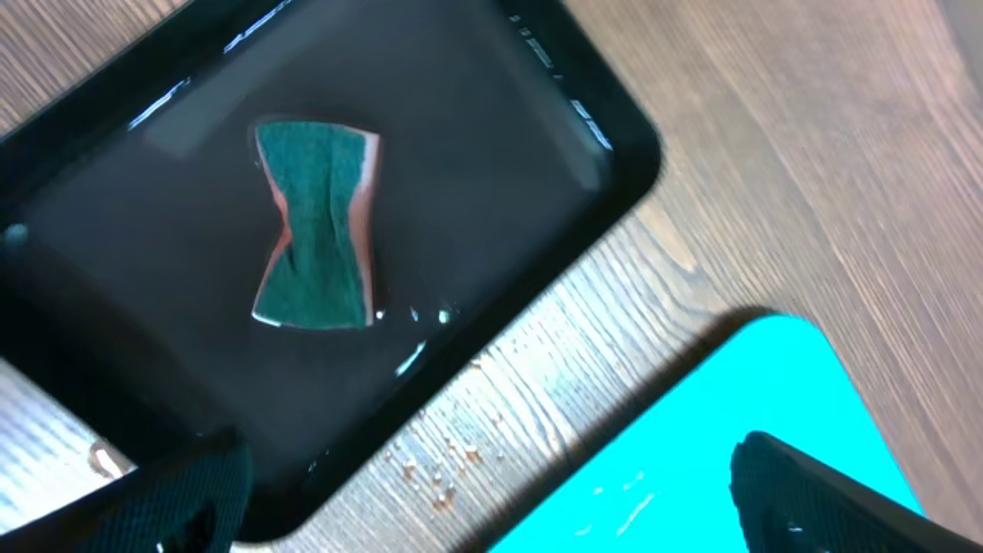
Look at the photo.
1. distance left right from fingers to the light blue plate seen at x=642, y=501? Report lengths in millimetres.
Right 93mm
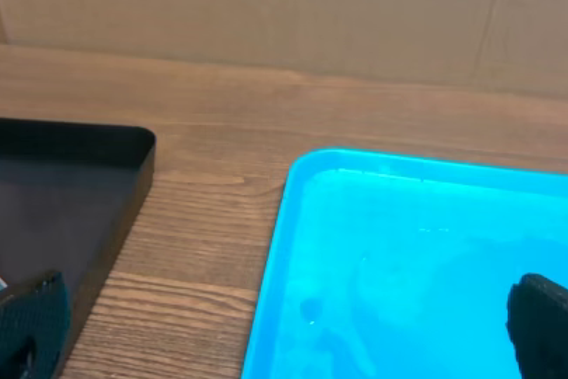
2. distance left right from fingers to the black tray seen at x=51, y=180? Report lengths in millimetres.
Left 201mm
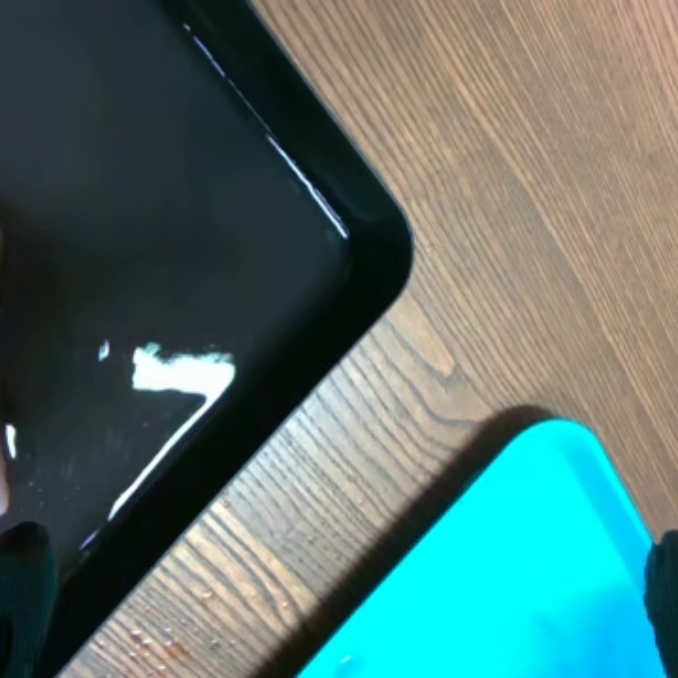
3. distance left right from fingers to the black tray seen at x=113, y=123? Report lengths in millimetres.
Left 81mm
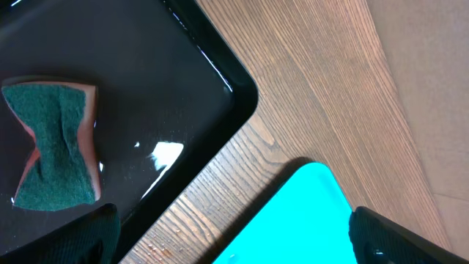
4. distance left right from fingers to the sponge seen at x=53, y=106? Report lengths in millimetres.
Left 123mm
